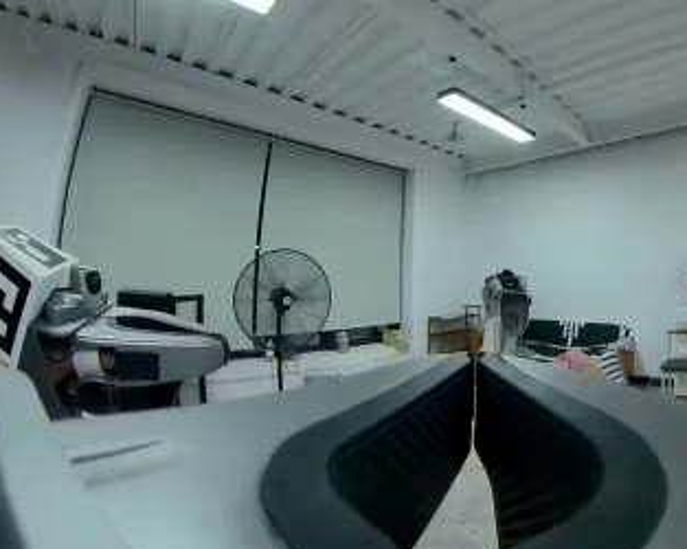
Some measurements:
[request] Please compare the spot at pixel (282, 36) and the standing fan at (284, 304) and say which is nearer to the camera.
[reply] spot at pixel (282, 36)
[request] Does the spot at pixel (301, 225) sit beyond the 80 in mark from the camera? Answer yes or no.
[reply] Yes.
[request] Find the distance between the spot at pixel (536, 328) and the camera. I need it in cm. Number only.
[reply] 364.0
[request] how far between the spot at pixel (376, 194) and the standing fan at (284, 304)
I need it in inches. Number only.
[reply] 76.6
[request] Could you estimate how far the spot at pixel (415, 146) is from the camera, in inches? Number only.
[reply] 160.8
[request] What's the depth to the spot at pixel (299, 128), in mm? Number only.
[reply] 3341
